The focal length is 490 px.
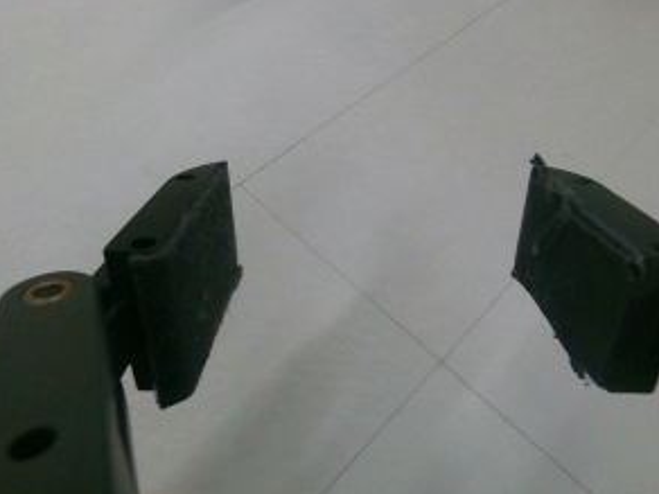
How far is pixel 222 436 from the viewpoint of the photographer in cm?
13.1

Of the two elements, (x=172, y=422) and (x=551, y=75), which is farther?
(x=551, y=75)

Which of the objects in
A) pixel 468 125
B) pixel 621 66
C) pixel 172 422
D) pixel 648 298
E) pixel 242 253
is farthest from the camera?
pixel 621 66

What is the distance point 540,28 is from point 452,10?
0.042 m

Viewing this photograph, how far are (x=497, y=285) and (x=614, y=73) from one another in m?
0.128

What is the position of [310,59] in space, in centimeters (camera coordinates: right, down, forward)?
(-0.8, -8.1, 21.3)

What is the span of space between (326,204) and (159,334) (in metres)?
0.099

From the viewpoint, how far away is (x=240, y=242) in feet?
0.539

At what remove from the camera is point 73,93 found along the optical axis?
201 mm

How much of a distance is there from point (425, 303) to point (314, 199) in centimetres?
5.4

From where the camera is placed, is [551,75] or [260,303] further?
[551,75]

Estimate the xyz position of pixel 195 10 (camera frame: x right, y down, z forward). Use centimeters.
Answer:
(-6.3, -11.2, 23.2)

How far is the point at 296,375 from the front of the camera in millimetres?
140

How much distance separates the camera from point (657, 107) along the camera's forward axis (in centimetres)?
20.0

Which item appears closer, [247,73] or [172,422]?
[172,422]

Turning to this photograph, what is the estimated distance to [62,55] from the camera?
0.701ft

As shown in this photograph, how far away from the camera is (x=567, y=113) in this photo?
0.197 m

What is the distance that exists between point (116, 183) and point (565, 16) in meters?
0.218

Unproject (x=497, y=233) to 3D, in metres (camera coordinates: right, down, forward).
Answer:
(0.058, -0.005, 0.166)

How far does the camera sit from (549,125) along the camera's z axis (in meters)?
0.194

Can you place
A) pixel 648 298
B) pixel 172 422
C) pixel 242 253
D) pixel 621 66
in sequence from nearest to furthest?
pixel 648 298
pixel 172 422
pixel 242 253
pixel 621 66

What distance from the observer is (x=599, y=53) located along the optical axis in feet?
0.717

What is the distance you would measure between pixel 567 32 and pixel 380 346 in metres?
0.182
